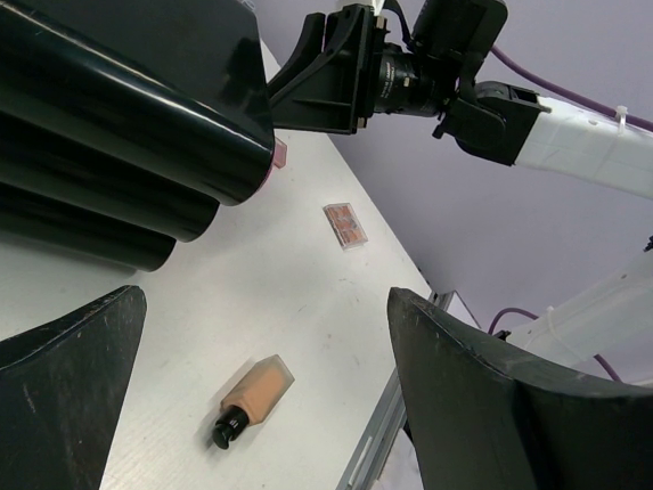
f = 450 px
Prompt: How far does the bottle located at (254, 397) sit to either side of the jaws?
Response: left by 0.017 m

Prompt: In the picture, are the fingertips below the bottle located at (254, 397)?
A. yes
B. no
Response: B

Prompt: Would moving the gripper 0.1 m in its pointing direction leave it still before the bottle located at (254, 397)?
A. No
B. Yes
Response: A

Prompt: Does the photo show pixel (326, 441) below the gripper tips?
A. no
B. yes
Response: B

